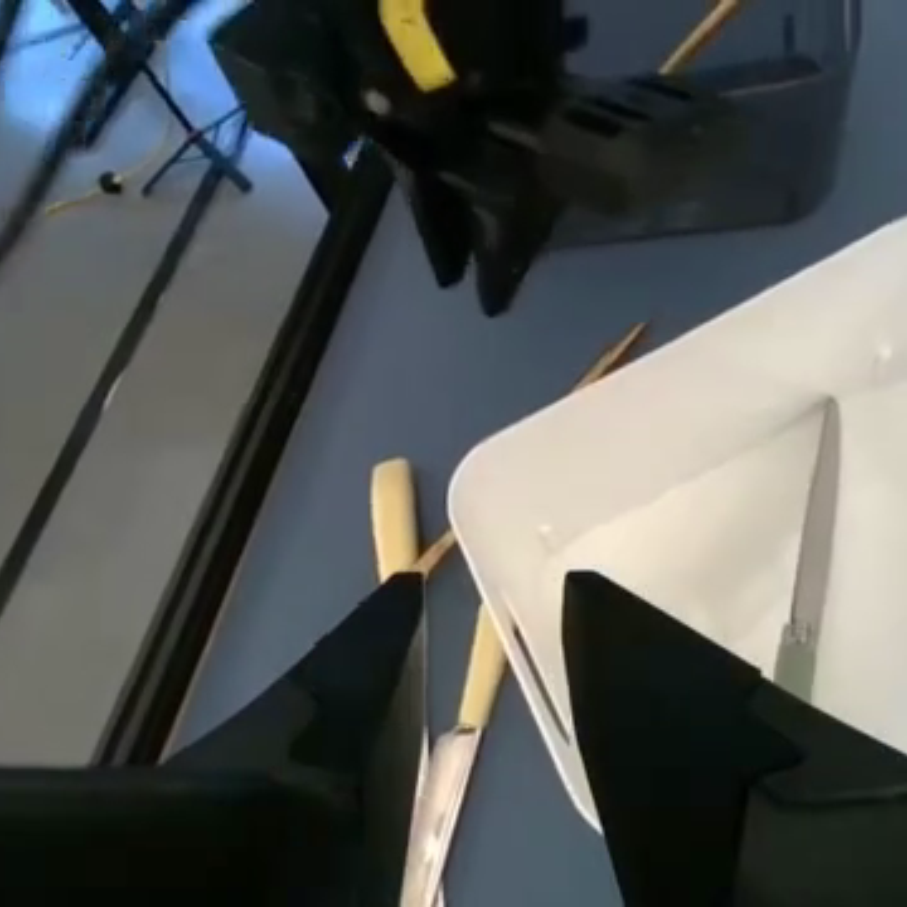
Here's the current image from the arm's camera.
### The silver blade at [797, 646] relative to the end effector axis, up/down, as seen from the wrist camera, in mm?
down: 102

### Relative to the hand, does the silver blade at [797, 646] fall on the left or right?
right

### How much more must the gripper move forward for its fingers to be level with the silver blade at [797, 646], in mm? Number only.
149

